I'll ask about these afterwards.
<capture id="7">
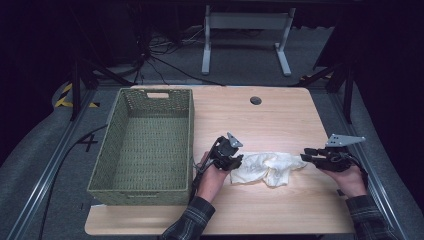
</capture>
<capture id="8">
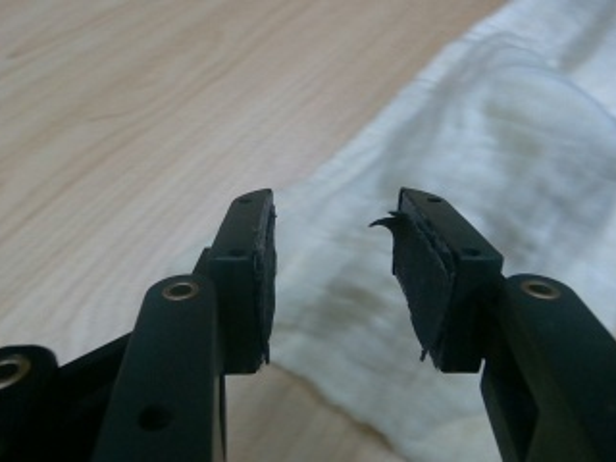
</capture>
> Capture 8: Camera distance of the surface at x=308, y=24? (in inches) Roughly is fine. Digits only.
8
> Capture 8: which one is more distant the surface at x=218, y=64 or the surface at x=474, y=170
surface at x=218, y=64
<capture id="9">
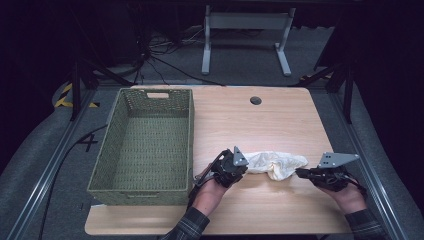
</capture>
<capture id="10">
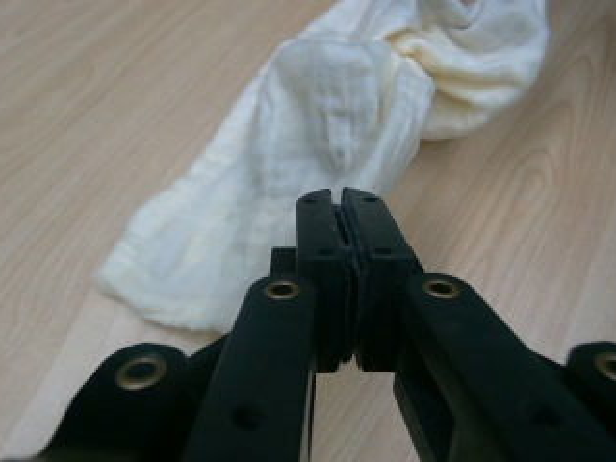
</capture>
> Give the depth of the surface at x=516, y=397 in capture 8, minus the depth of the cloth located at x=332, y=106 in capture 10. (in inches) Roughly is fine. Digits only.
-3
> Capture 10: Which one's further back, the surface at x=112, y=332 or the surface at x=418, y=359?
surface at x=112, y=332
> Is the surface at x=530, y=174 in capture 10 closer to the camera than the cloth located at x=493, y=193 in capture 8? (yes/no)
no
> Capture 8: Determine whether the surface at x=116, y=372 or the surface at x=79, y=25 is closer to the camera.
surface at x=116, y=372
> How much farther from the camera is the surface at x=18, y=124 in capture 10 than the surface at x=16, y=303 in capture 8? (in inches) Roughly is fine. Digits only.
3
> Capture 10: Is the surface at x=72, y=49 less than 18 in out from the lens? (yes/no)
yes
